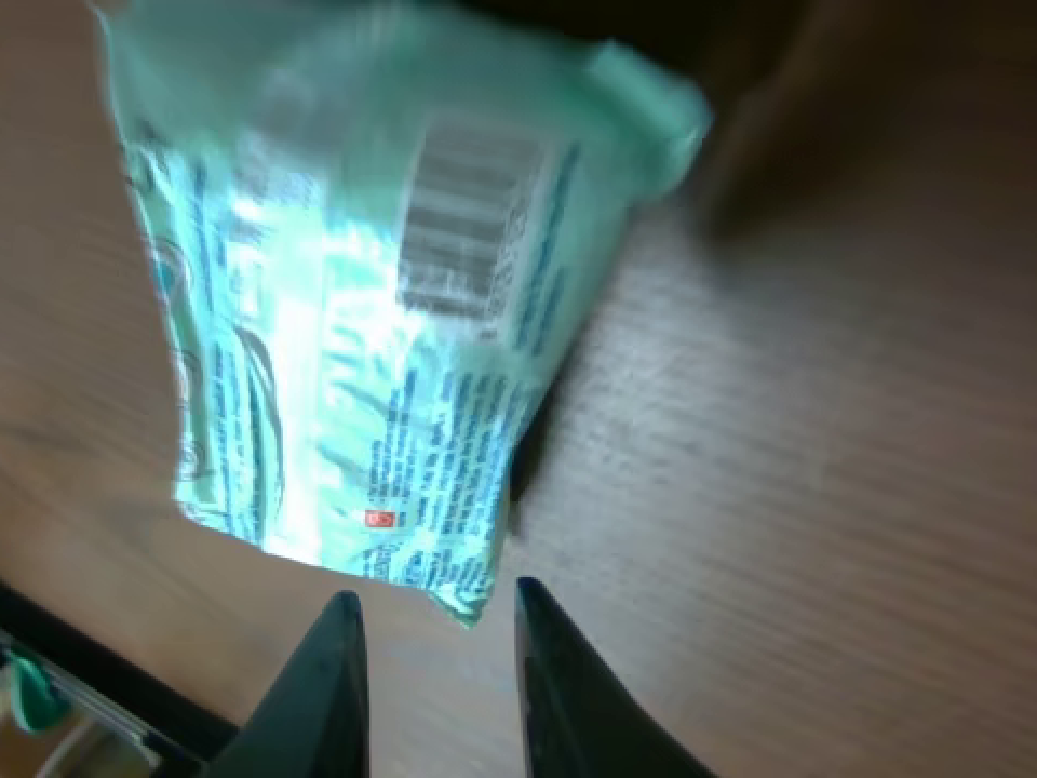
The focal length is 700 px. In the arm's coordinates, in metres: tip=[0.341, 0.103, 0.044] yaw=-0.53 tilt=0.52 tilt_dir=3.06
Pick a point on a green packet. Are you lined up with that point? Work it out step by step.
Green packet: pixel (398, 158)
Spot straight below the gripper: (556, 408)
Error right in the image ≈ -0.012 m
Error up in the image ≈ 0.058 m
Image right, in the arm's axes = (cos(yaw), sin(yaw)) = (cos(-0.53), sin(-0.53)) = (0.863, -0.506)
Image up, in the arm's axes = (-sin(yaw), cos(yaw)) = (0.506, 0.863)
Move = error right × image right + error up × image up = -0.012 × (0.863, -0.506) + 0.058 × (0.506, 0.863) = (0.019, 0.056) m
Goal = tip + move = (0.341, 0.103) + (0.019, 0.056) = (0.360, 0.159) m
Length of the move = √(0.019² + 0.056²) = 0.059 m
Lined up (within 0.02 m)? 0.059 ≥ 0.02, so no
